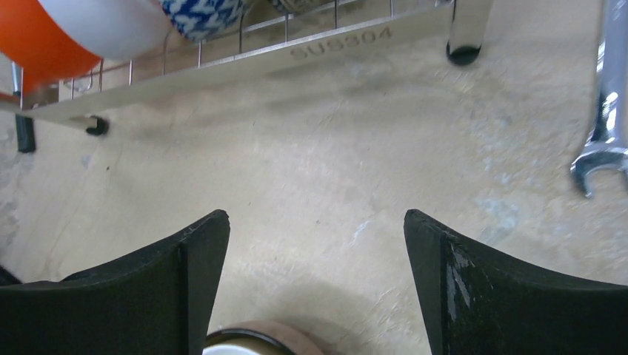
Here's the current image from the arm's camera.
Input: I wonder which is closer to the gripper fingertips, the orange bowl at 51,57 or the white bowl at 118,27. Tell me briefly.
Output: The white bowl.
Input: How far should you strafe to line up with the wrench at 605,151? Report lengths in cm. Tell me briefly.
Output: 18.1 centimetres to the right, approximately.
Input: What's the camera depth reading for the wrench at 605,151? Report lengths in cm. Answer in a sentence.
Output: The camera is 19.9 centimetres from the wrench at 605,151.
